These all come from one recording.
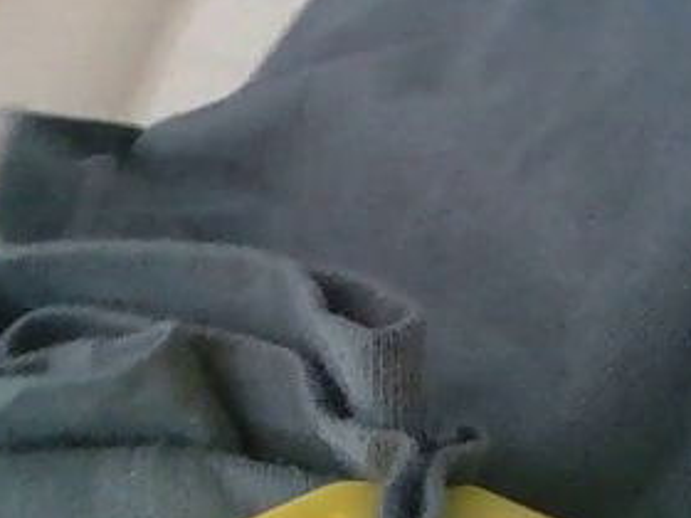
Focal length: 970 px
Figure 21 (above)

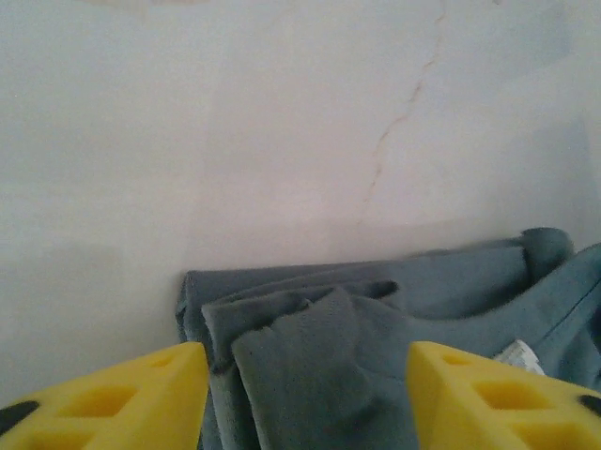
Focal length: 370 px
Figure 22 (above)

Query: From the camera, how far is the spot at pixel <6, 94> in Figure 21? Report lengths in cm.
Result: Approximately 75.2 cm.
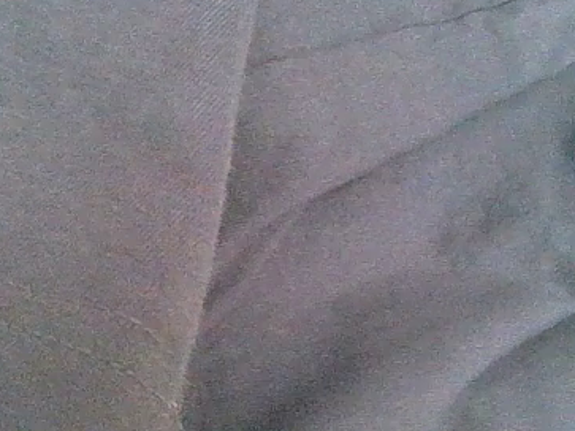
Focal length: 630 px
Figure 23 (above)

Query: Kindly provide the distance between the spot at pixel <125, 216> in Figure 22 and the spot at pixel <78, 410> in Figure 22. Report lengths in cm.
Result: They're about 6.8 cm apart.
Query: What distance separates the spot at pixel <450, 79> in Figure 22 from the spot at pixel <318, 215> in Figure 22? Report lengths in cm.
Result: Close to 13.5 cm.
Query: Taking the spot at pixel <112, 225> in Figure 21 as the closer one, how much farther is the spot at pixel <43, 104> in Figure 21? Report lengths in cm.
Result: Estimated 51.3 cm.
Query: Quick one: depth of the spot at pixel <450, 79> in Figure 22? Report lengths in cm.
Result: 22.5 cm or so.
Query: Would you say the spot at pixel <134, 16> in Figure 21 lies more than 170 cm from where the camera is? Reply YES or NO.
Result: NO
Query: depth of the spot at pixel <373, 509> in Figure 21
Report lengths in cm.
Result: Approximately 8.6 cm.
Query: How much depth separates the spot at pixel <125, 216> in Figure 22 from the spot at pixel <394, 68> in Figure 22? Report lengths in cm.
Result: It's 7.8 cm deeper.
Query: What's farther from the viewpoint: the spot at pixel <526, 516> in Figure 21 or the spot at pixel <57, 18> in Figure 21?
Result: The spot at pixel <57, 18> in Figure 21 is more distant.
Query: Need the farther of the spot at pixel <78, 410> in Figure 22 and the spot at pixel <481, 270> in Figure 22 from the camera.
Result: The spot at pixel <481, 270> in Figure 22 is farther.
